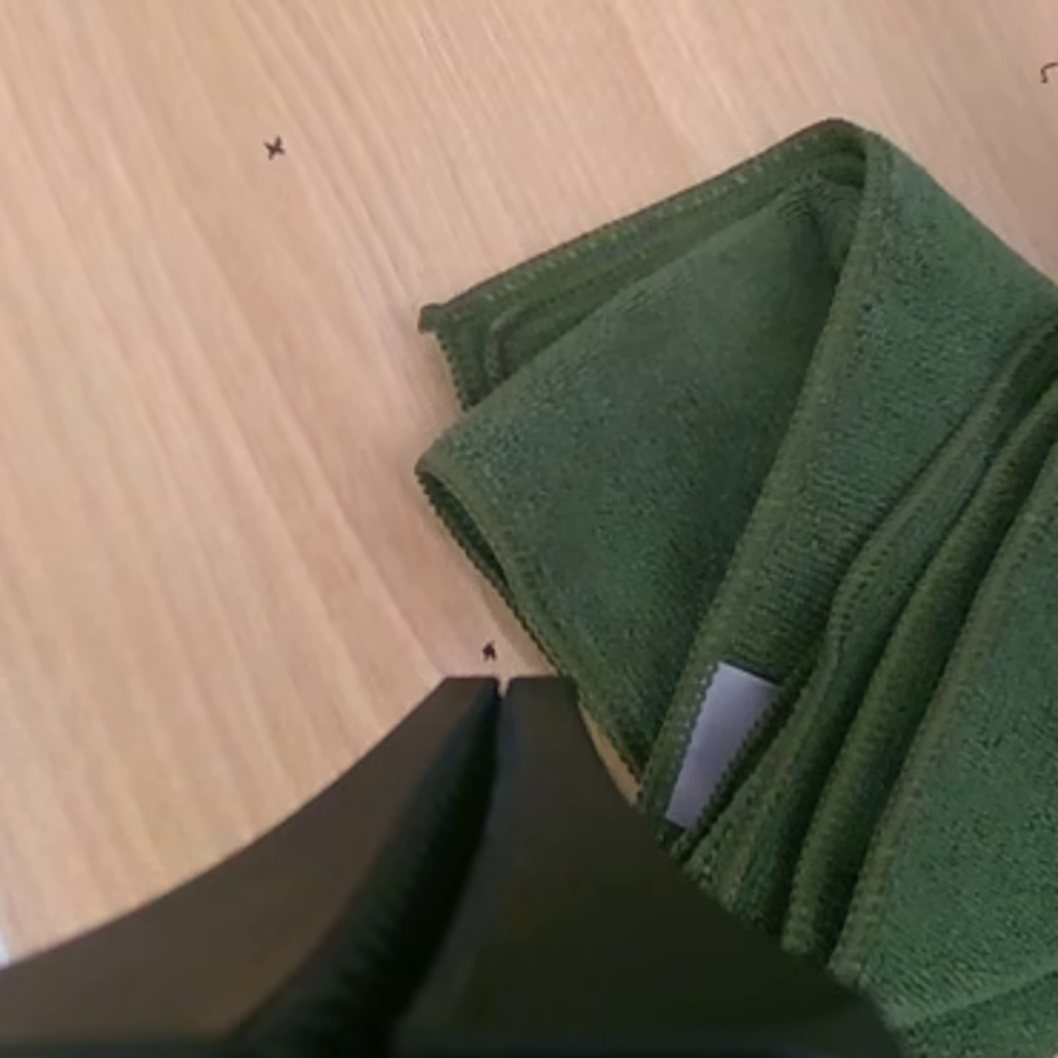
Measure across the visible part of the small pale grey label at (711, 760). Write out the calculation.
Real span: about 3.3 cm
Opposite edges: (683, 828), (749, 673)
Apparent span = sqrt((749 - 683)^2 + (828 - 673)^2) = 168 px
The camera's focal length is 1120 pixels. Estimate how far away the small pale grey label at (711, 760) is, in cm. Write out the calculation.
Distance from the camera = focal length * real span / apparent span = 1120 * 3.3 / 168 = 22.0 cm
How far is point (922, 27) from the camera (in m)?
0.31
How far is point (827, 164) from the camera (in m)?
0.27
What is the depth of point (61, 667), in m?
0.21
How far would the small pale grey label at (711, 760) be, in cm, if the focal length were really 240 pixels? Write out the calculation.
Distance from the camera = focal length * real span / apparent span = 240 * 3.3 / 168 = 4.7 cm
